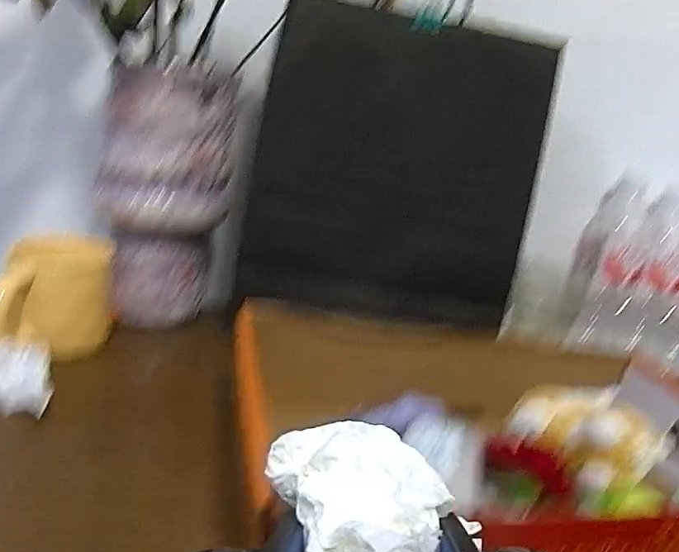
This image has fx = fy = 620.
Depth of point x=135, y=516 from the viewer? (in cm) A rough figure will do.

29

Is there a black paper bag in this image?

yes

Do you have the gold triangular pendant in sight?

no

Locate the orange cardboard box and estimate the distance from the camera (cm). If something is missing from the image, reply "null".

x=624, y=548, 24 centimeters

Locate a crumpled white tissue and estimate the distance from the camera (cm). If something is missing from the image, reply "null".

x=364, y=506, 13 centimeters

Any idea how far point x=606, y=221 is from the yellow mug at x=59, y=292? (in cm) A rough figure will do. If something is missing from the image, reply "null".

55

